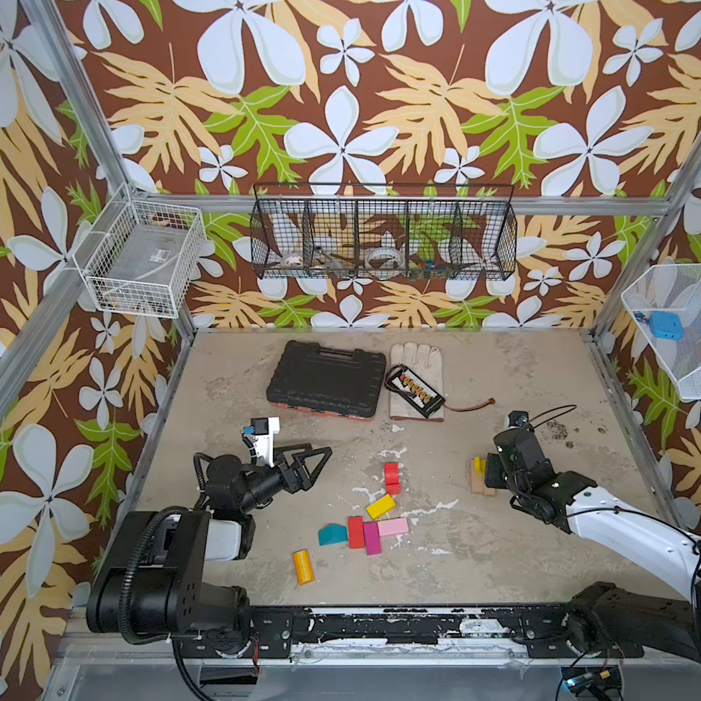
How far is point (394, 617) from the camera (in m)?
0.784
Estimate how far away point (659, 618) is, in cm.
53.2
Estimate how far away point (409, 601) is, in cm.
79.8
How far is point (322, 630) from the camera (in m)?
0.763
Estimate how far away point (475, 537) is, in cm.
87.0
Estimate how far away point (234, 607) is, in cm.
64.9
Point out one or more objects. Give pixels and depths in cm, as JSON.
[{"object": "red arch block", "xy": [393, 475], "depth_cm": 94.2}, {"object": "blue object in basket", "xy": [667, 325], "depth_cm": 87.4}, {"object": "black charger board", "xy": [402, 380], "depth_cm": 106.8}, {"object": "magenta rectangular block", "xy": [371, 533], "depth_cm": 85.8}, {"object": "pink rectangular block", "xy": [392, 527], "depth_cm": 86.9}, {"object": "black base rail", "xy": [565, 630], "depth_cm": 74.4}]
